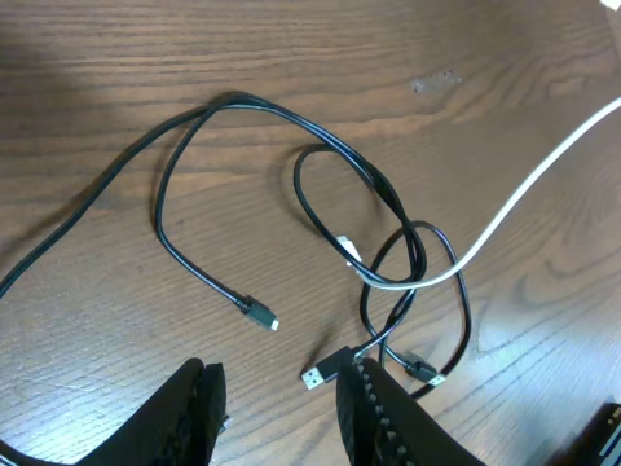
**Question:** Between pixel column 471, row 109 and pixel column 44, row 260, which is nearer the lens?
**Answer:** That's pixel column 44, row 260.

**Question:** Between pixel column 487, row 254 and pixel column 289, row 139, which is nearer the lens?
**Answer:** That's pixel column 289, row 139.

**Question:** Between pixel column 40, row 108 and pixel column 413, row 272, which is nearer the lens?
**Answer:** That's pixel column 40, row 108.

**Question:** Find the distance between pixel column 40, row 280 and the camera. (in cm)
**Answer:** It's roughly 21.2 cm from the lens.

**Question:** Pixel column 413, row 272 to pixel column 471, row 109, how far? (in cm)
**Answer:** Best guess: 20.8 cm.

